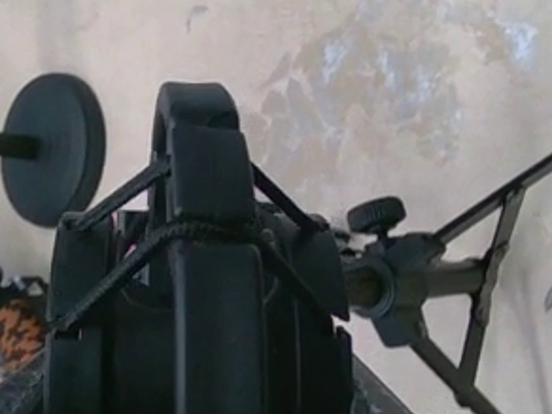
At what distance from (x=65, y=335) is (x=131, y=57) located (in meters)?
0.44

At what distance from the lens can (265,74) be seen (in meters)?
0.46

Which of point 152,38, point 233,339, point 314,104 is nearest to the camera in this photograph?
point 233,339

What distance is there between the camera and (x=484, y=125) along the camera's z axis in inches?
14.72

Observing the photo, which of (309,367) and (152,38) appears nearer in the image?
(309,367)

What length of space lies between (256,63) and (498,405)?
0.23 meters

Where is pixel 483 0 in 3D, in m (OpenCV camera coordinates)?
(0.094, -0.094, 0.378)

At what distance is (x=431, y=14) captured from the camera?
0.40 meters

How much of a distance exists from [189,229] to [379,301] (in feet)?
0.62

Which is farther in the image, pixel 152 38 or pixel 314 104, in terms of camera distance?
pixel 152 38

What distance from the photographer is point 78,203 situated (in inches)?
21.65

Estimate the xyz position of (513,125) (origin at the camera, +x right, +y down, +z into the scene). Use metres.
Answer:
(0.104, -0.036, 0.365)

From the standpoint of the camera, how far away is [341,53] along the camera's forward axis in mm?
427

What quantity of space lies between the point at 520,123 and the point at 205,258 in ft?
0.93

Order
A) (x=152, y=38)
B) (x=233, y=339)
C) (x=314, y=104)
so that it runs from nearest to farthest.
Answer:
(x=233, y=339), (x=314, y=104), (x=152, y=38)

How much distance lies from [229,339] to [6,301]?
47.8cm

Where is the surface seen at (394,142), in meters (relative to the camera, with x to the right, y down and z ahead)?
(0.057, -0.031, 0.404)

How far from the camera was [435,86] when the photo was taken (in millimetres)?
391

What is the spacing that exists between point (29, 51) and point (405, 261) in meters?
0.42

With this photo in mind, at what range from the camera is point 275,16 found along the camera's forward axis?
0.46 metres

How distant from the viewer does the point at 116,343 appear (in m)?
0.11

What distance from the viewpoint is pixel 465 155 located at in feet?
1.24
